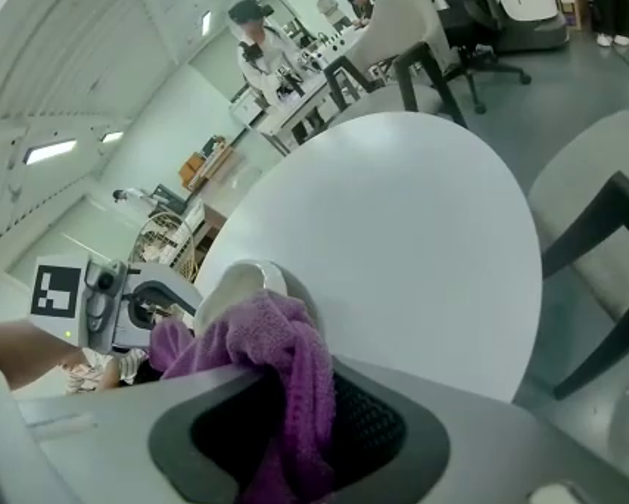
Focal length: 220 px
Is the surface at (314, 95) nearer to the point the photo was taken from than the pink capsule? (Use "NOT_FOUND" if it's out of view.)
NOT_FOUND
